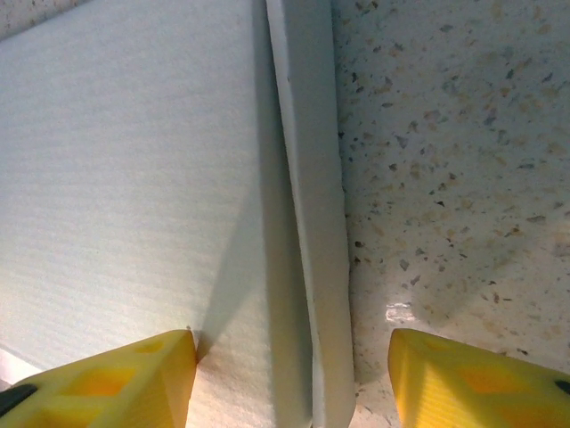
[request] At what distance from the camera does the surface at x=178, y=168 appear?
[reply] 9.9cm.
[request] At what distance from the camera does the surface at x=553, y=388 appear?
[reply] 6.1cm.
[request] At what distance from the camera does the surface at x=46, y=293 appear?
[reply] 15.2cm.
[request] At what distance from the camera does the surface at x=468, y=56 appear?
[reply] 7.9cm.
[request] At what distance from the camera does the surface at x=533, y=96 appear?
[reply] 7.5cm.
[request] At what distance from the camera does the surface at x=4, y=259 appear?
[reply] 17.1cm.
